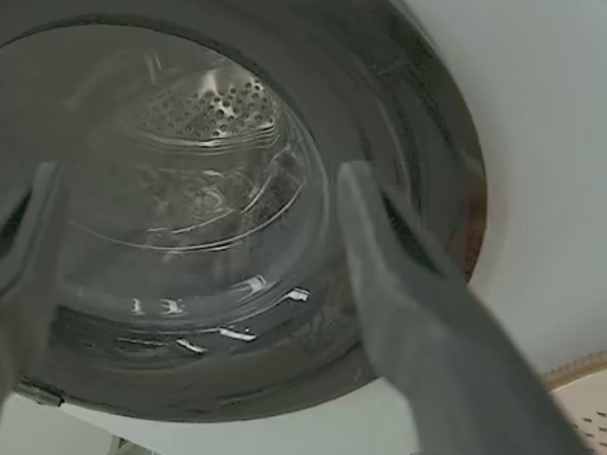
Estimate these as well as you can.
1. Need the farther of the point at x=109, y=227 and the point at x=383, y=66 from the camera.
the point at x=109, y=227
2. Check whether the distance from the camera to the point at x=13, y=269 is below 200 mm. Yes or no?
yes
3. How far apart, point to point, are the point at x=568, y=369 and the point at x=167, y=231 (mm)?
around 338 mm
